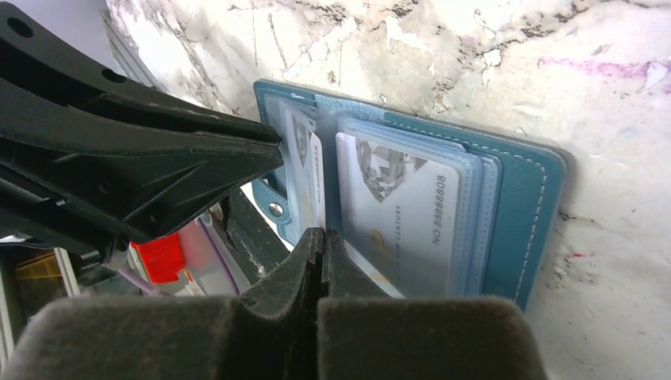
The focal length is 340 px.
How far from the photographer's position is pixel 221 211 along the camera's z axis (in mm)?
342

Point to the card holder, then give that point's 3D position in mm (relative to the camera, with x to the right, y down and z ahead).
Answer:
(518, 214), at (50, 6, 94)

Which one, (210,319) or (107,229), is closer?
(210,319)

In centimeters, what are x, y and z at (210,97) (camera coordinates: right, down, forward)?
(-9.9, -7.3, 26.5)

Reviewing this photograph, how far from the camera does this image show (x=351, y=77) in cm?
13.2

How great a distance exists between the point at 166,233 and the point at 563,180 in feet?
0.567

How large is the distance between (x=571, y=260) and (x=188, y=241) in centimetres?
63.0

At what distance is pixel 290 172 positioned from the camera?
18.6 centimetres

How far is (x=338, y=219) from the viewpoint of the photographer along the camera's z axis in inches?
6.07

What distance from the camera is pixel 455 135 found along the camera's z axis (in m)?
0.102

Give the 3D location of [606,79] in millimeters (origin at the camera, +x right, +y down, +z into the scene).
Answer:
(56, -24, 71)

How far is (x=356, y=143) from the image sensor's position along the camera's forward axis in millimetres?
129

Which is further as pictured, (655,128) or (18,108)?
(18,108)

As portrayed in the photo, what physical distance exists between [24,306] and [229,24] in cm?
248.7

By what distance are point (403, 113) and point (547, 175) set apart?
0.164 feet

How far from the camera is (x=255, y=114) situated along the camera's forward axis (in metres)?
0.212

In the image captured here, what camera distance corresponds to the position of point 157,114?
158 millimetres

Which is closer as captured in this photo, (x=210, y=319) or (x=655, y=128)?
(x=210, y=319)
